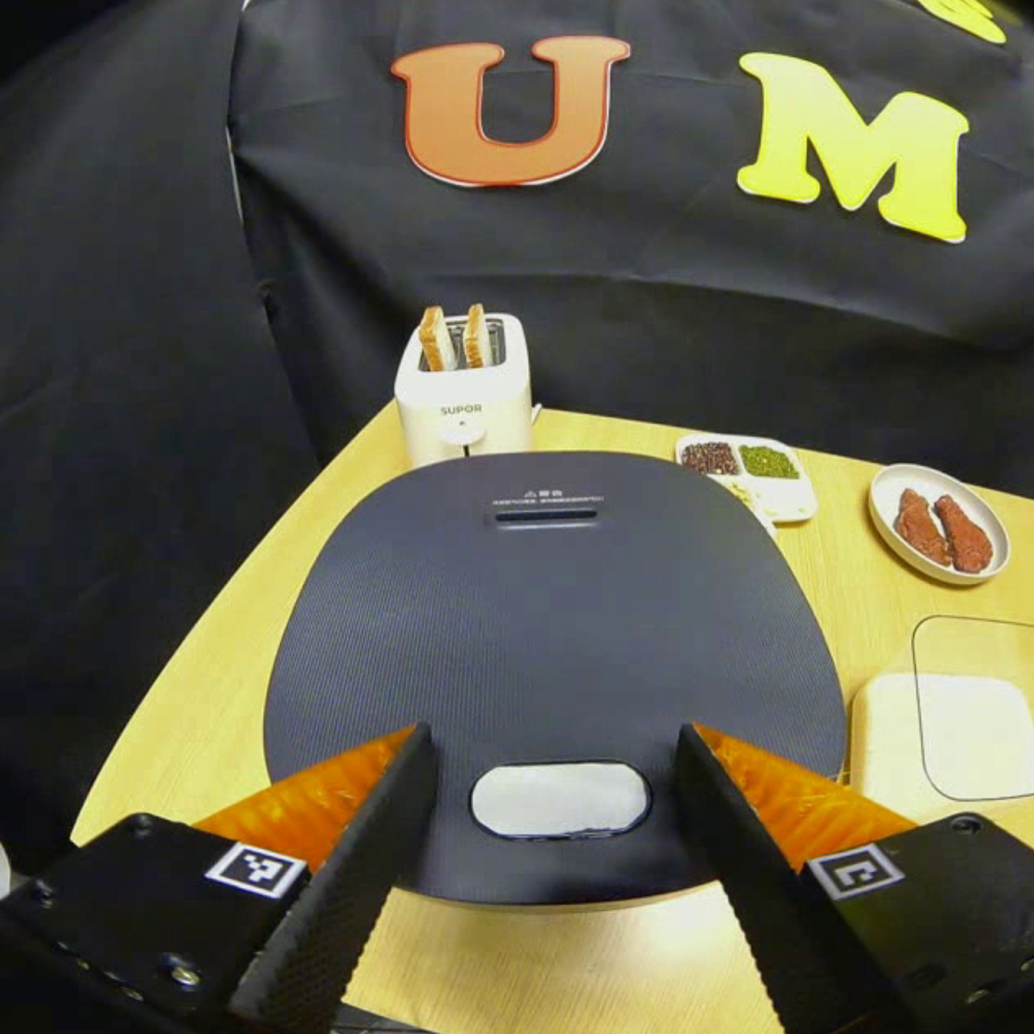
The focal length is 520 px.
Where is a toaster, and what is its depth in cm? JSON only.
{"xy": [462, 403], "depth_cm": 42.0}
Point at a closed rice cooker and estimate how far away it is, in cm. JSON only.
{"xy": [543, 635], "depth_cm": 19.3}
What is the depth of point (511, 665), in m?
0.183
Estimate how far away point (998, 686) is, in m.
0.331
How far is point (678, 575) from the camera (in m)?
0.217
